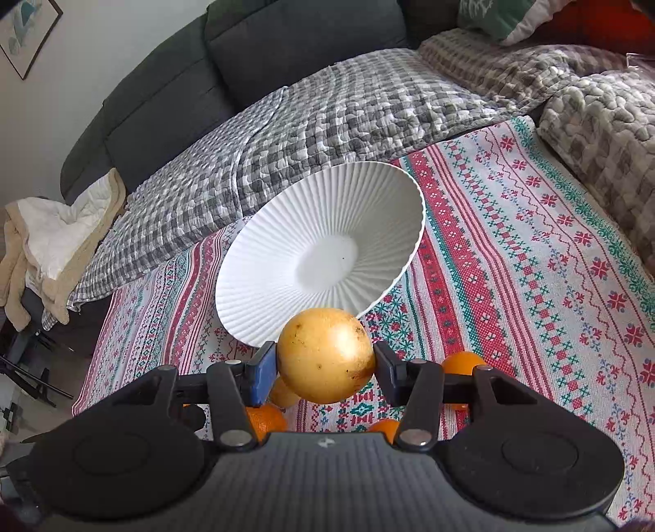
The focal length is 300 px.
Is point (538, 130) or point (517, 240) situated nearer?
point (517, 240)

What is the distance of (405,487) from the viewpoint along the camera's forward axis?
42 millimetres

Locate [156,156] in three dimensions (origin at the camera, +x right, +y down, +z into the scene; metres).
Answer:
(-0.589, -0.427, 0.892)

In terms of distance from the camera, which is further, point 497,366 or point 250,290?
point 250,290

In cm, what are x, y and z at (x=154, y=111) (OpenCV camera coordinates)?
(-59.0, -57.6, 81.6)

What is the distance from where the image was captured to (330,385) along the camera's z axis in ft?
0.40

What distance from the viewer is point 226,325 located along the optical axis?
0.25m

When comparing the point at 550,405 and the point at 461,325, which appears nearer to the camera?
the point at 550,405

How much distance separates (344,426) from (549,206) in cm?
23.9

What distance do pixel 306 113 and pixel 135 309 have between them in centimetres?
43.5

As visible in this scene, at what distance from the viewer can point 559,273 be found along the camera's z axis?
0.544ft

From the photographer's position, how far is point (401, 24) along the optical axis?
1.828 ft

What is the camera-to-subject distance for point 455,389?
0.09 meters

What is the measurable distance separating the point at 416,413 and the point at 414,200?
0.20m

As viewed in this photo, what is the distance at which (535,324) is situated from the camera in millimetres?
163

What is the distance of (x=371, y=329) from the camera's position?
0.737 feet

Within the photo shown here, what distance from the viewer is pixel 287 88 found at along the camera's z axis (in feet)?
2.27

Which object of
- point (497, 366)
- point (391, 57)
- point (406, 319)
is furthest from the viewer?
point (391, 57)

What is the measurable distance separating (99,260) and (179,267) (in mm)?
410

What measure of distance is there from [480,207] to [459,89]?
207 mm

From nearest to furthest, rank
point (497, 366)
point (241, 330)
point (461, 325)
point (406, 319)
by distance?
1. point (497, 366)
2. point (461, 325)
3. point (406, 319)
4. point (241, 330)

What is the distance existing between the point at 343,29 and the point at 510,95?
54.9 cm

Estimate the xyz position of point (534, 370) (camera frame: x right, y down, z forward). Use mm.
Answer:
(126, 55, 145)
